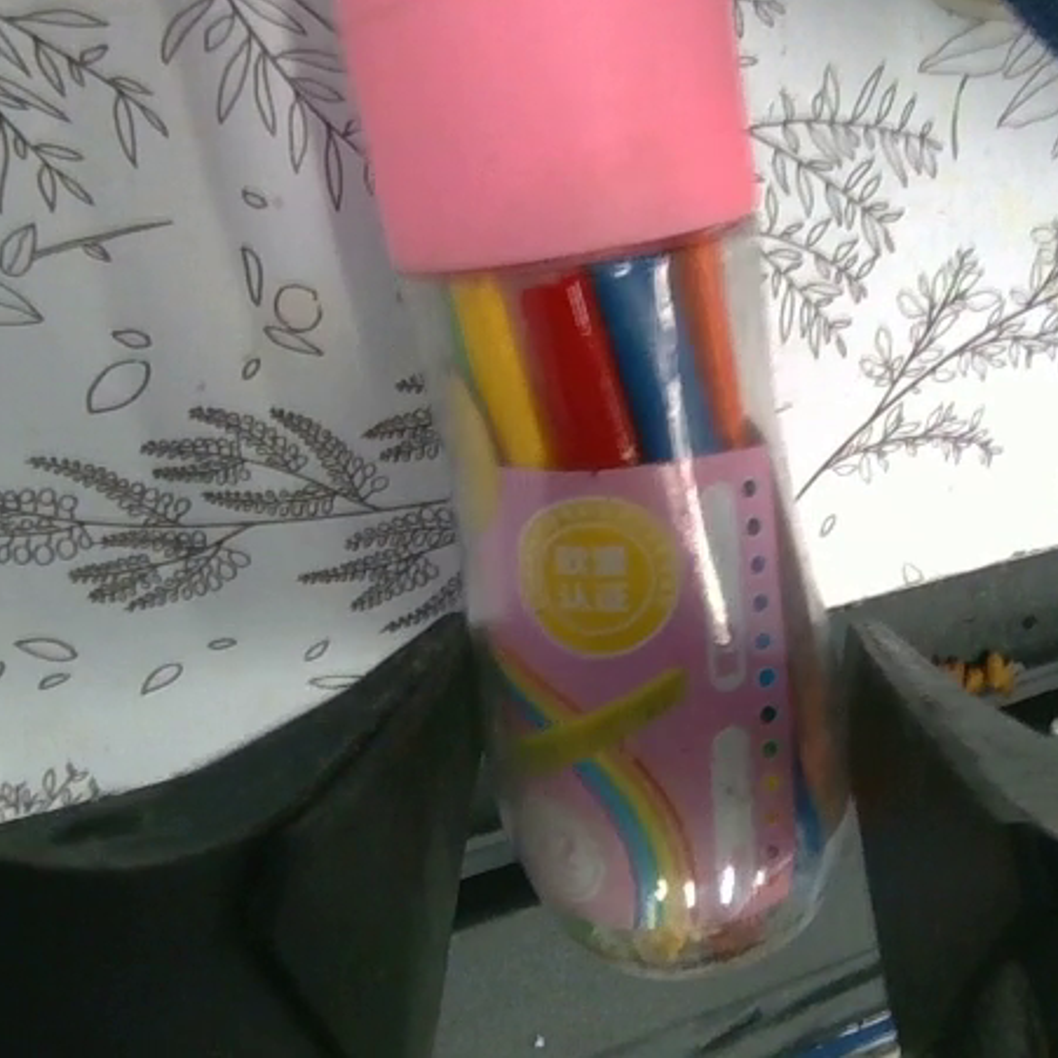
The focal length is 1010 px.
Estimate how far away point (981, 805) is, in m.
0.080
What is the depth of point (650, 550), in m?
0.108
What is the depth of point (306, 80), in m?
0.122
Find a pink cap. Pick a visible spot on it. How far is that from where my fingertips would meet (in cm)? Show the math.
Where the fingertips would meet: at (666, 633), depth ≈ 14.9 cm
Pink cap: at (540, 59), depth ≈ 9.2 cm
Forward = object depth - fingertip depth = 9.2 - 14.9 = -5.7 cm
Right of the fingertips ≈ -1.1 cm
Down from the fingertips ≈ -6.0 cm
Distance = √(forward² + right² + down²) = √((-5.7)² + (-1.1)² + (-6.0)²) = 8.3 cm
